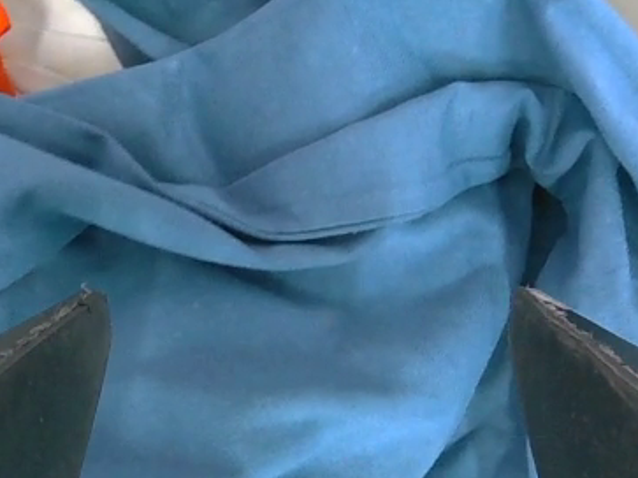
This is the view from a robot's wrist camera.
**Question:** How far does the point at x=482, y=34 lie from the point of view of this shot? Roughly is fine. Use a full sentence.
**Answer:** The camera's distance to the point at x=482, y=34 comes out to 0.21 meters.

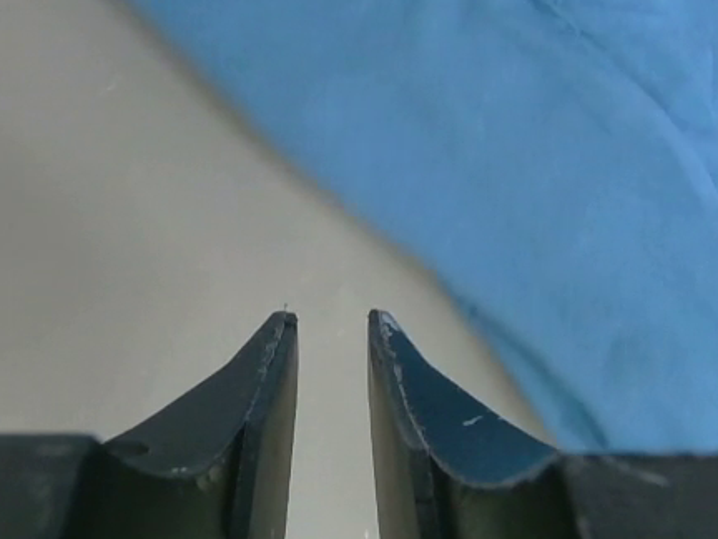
**Question:** How far does the point at x=617, y=37 lie from the point of view of this shot? Roughly is fine. Use a full sentence.
**Answer:** The camera's distance to the point at x=617, y=37 comes out to 0.25 meters.

